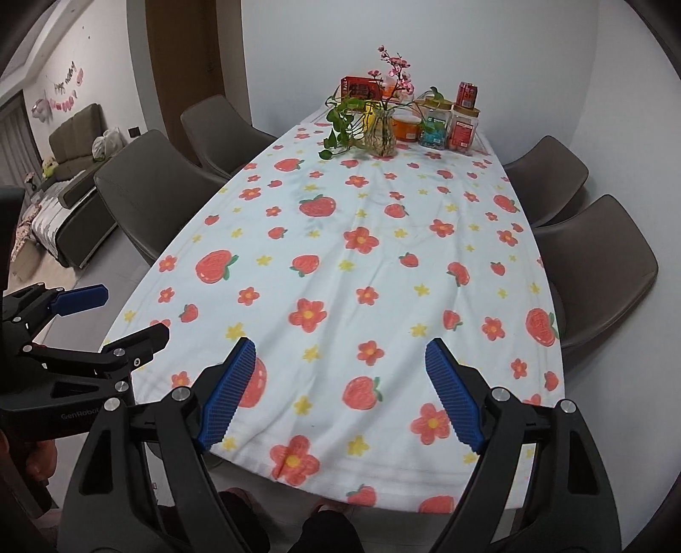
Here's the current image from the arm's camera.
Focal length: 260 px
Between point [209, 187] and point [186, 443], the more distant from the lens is point [209, 187].
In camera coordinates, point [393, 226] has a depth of 50.5 centimetres.
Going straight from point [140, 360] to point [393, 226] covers 47.3 centimetres.
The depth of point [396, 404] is 29.4 centimetres.
